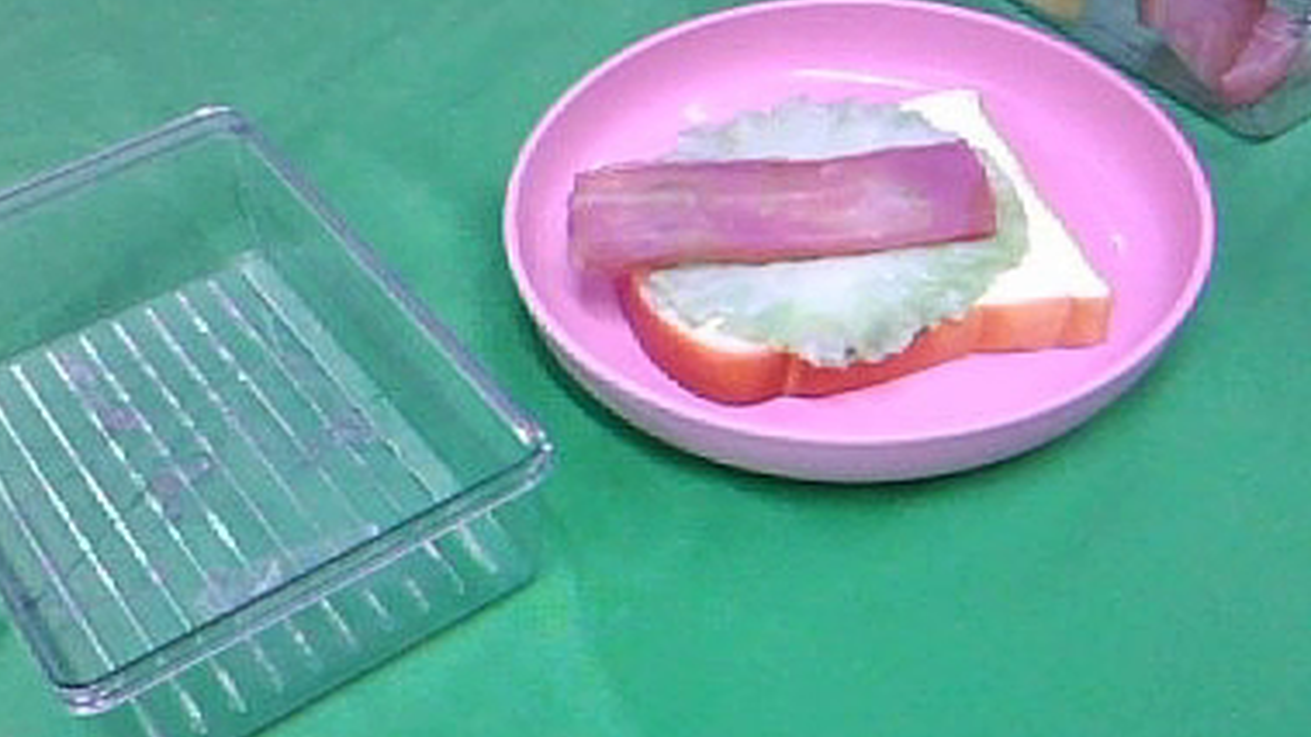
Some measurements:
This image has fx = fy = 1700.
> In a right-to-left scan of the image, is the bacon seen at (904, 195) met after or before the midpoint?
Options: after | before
before
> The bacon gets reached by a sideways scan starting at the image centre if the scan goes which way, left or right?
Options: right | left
right
